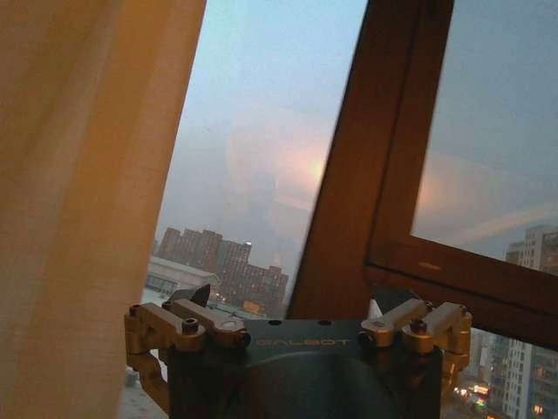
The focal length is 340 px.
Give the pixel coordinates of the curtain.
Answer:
[78, 201]

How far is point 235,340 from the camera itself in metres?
0.218
